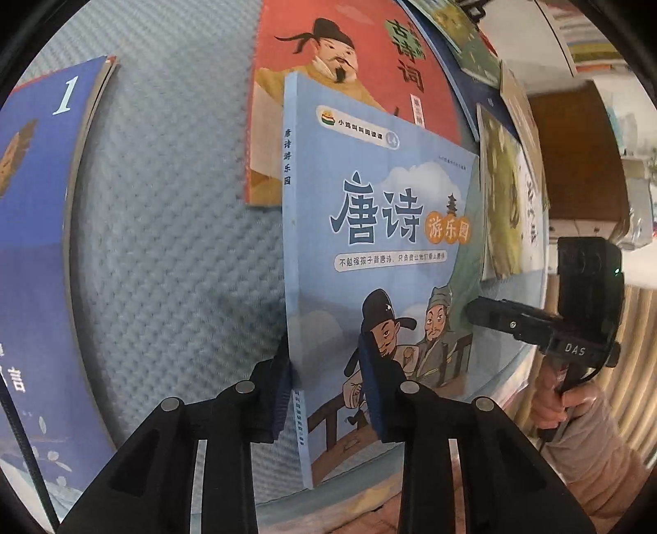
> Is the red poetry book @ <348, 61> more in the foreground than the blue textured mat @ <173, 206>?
No
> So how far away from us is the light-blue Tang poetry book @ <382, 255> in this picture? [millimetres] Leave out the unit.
127
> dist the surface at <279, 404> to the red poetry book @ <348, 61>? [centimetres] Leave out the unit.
17.6
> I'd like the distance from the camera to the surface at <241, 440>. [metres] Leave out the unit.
0.053
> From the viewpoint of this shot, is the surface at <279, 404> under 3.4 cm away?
No
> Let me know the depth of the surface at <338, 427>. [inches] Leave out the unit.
4.8
